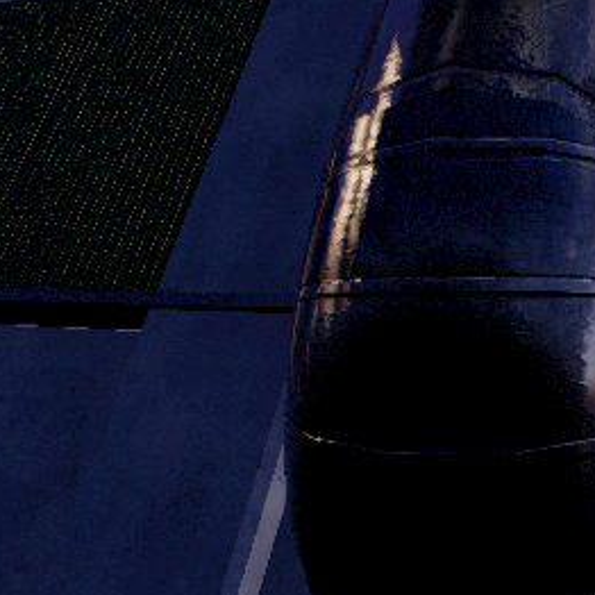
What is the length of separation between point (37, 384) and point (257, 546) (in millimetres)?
1866

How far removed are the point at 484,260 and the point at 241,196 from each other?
99.4 inches

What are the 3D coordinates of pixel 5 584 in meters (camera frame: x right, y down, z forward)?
(-1.41, 1.42, 3.53)

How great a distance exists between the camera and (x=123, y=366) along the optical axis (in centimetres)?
401

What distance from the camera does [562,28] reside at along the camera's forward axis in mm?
1852

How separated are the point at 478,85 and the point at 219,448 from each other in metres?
1.96

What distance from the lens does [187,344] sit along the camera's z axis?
11.8ft

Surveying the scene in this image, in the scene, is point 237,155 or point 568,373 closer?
point 568,373

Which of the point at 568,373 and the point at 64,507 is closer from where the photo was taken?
the point at 568,373

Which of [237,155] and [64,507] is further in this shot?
[237,155]

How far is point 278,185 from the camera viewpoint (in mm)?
3946

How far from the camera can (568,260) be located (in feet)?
5.34

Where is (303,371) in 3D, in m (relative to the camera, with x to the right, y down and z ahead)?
(0.02, 0.20, 1.88)

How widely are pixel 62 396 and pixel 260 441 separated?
1.47m

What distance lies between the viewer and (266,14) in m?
4.81

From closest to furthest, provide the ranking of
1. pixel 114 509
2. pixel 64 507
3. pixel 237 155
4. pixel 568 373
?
1. pixel 568 373
2. pixel 114 509
3. pixel 64 507
4. pixel 237 155

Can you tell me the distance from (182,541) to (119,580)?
0.32 metres

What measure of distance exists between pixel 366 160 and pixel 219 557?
70.0 inches

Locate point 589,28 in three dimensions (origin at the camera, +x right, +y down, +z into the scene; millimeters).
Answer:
(735, -649, 1881)

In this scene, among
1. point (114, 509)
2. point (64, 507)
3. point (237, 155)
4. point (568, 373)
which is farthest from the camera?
point (237, 155)

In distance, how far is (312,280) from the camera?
6.37ft

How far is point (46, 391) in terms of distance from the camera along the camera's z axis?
13.6 feet

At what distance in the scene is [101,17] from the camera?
20.0ft
